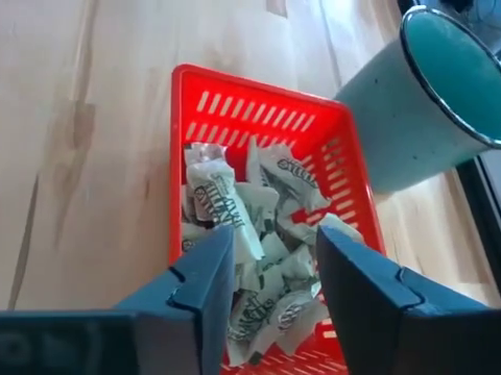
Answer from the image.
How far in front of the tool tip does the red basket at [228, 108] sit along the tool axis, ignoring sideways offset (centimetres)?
10.4cm from the fingertips.
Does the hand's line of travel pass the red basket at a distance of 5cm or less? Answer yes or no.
Yes
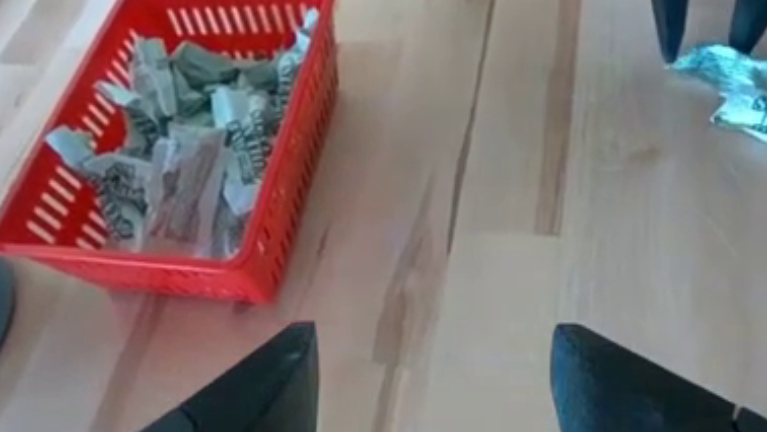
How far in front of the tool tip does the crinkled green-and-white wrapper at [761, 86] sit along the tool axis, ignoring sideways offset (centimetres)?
18.0cm from the fingertips.
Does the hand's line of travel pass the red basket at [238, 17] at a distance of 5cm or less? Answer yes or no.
No
